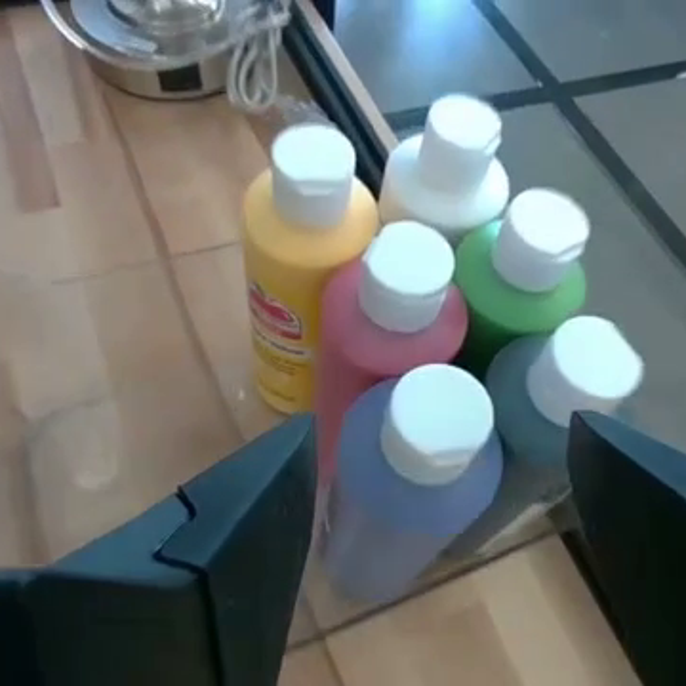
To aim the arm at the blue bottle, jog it 0.2 cm left and 2.7 cm down.
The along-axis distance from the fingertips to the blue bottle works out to 3.9 cm.
